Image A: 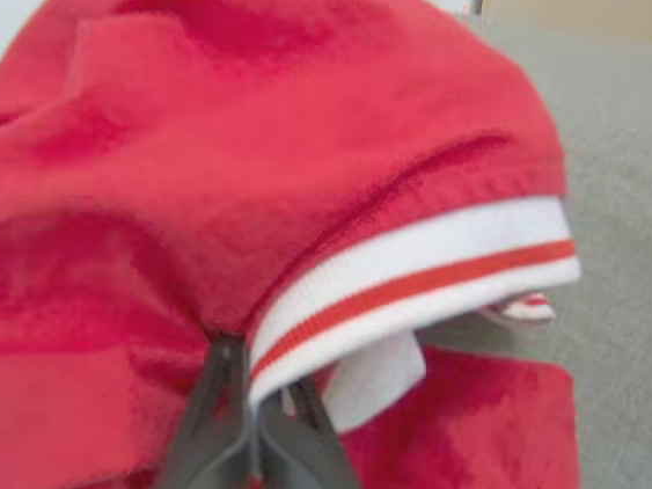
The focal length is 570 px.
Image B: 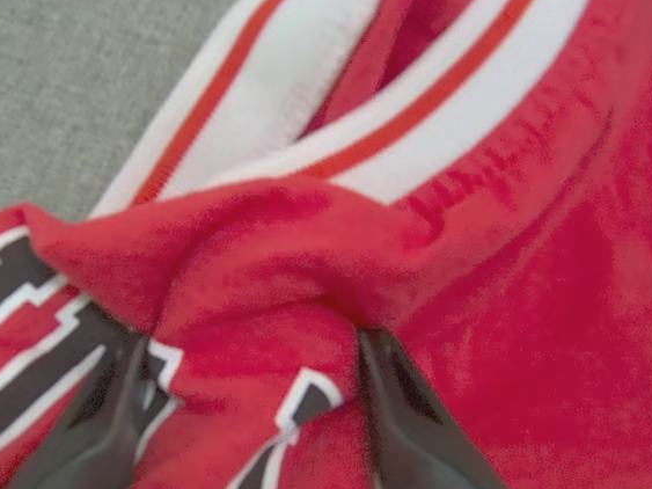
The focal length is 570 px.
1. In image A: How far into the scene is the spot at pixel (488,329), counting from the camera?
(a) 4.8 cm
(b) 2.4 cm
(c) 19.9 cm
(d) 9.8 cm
c
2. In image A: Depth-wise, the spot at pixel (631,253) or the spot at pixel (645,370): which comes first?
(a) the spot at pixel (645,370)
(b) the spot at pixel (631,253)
a
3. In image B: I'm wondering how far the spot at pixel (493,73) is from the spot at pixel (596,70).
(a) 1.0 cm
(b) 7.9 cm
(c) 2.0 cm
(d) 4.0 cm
c
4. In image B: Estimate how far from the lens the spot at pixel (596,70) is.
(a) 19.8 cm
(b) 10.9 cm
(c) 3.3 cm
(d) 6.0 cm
b
